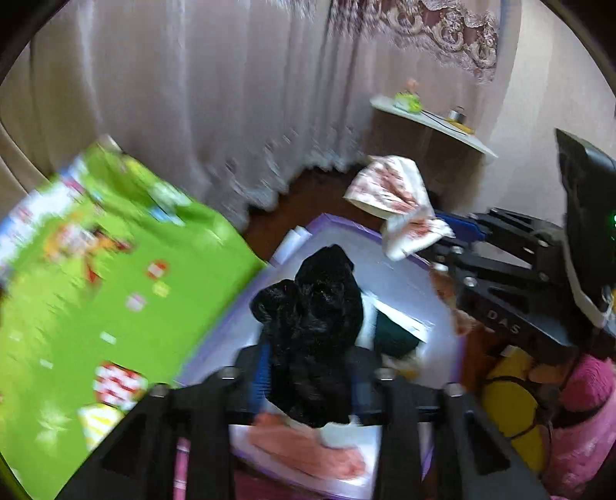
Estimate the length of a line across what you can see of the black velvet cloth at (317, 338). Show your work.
Actual span ≈ 4.1 cm
Endpoints: (271, 347), (359, 330)
Span in the image = √((359 - 271)² + (347 - 330)²) = 90 px
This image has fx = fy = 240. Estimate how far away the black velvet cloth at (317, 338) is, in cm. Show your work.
Depth = focal length · actual span / span in the image = 240 · 4.1 / 90 = 10.9 cm
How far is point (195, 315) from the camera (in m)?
0.235
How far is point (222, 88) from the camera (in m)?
0.561
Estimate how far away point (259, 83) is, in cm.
66.4
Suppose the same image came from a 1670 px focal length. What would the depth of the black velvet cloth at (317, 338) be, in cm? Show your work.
Depth = focal length · actual span / span in the image = 1670 · 4.1 / 90 = 76.1 cm
